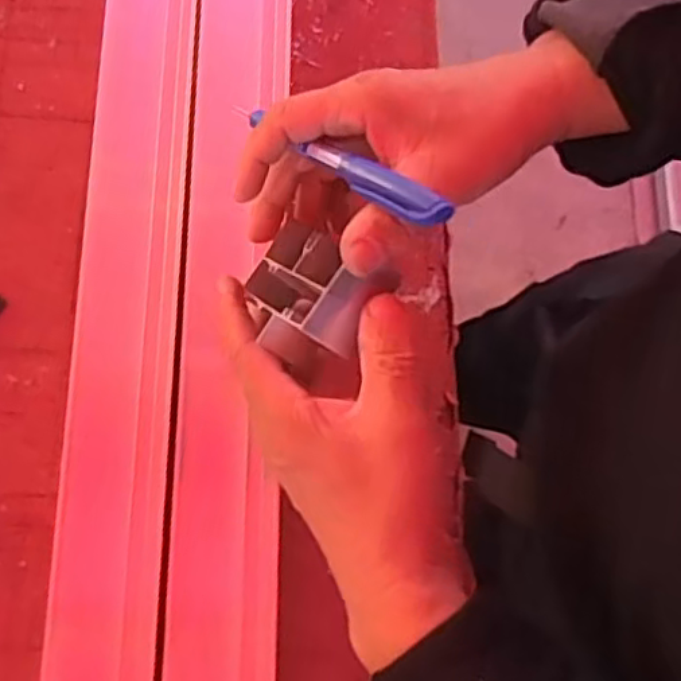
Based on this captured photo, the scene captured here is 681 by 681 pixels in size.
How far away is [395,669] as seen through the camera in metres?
0.346

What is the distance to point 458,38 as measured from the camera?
1.458 m

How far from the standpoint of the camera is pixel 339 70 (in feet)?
2.024

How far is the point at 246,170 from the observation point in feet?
1.210

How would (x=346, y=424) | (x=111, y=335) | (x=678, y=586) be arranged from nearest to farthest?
(x=678, y=586) < (x=346, y=424) < (x=111, y=335)

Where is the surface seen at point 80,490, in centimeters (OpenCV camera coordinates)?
(-17.9, 10.2, 54.3)

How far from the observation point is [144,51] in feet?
1.928

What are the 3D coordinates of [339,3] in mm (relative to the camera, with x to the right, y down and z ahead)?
(-1, -275, 634)

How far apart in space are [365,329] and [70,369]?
11.25 inches

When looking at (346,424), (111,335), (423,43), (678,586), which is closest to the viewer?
(678,586)

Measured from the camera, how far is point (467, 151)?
0.351m

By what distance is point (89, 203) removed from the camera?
574 millimetres

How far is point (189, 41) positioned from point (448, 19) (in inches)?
37.30

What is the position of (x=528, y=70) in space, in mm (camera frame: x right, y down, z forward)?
(80, -120, 359)

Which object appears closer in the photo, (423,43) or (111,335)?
(111,335)

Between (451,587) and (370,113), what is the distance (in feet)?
0.659

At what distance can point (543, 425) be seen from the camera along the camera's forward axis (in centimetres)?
47.5

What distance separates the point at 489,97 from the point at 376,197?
6.8 centimetres

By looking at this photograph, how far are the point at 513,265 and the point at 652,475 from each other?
1079 millimetres

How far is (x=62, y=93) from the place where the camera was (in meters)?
0.581

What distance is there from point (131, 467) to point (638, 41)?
40.5 cm

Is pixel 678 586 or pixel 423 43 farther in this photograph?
pixel 423 43
